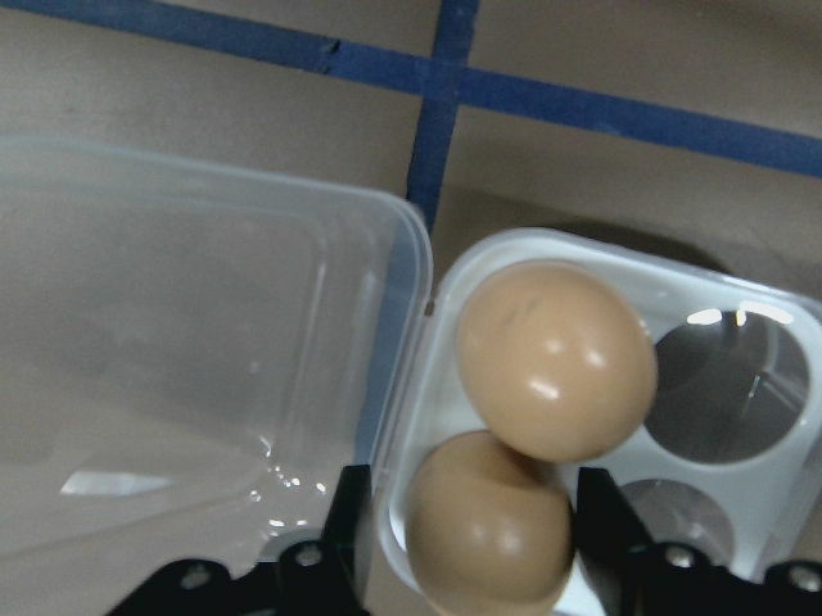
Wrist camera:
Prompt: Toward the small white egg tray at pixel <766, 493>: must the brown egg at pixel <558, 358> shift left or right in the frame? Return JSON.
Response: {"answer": "right"}

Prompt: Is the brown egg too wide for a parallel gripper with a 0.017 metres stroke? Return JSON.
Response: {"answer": true}

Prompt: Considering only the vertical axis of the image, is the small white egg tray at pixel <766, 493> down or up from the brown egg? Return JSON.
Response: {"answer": "down"}

